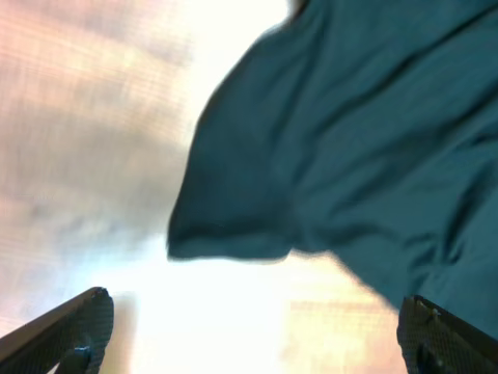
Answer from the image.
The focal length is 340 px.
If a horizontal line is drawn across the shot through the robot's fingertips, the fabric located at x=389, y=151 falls above it.
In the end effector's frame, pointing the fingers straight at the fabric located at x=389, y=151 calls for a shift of 139 mm right and 50 mm down.
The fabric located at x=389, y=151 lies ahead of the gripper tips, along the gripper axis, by 267 mm.
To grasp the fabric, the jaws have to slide right.
